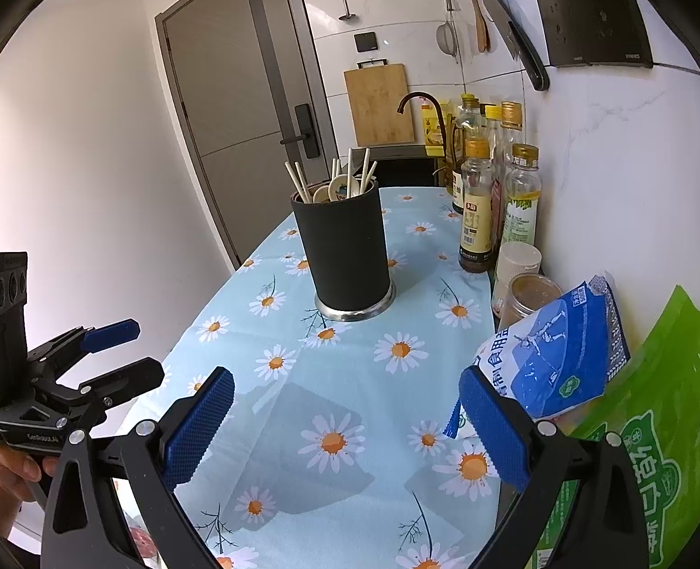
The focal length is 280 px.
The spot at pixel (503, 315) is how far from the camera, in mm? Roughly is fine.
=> 272 mm
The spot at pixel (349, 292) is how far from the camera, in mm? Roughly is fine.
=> 361 mm
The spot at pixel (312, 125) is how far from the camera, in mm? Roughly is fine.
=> 1168 mm
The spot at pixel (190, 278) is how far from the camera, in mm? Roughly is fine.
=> 1566 mm
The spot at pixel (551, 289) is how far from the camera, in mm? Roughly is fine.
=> 237 mm
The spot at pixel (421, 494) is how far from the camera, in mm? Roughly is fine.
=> 186 mm
